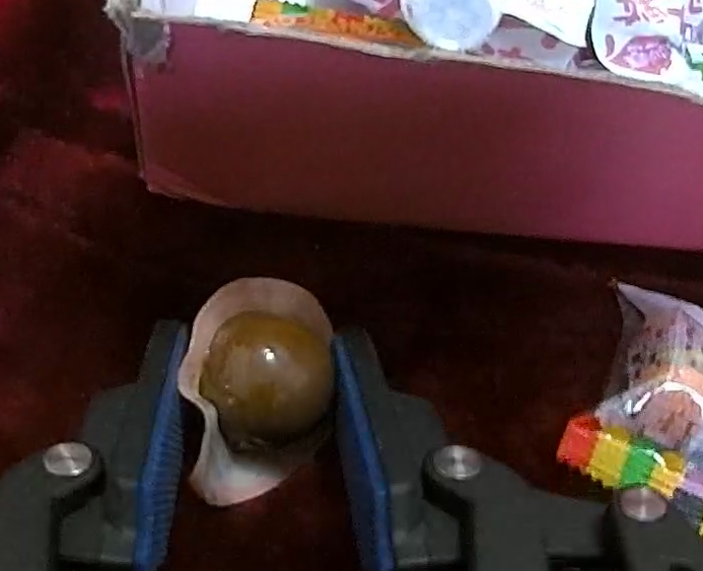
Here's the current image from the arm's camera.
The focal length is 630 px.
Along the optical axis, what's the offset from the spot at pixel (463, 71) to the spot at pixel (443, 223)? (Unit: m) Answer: 0.037
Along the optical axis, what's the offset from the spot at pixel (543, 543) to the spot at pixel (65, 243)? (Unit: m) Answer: 0.043
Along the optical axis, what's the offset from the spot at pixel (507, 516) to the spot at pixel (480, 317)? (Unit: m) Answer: 0.056
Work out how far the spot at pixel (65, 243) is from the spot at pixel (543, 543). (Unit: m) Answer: 0.101
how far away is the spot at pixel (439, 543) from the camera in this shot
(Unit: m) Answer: 0.076
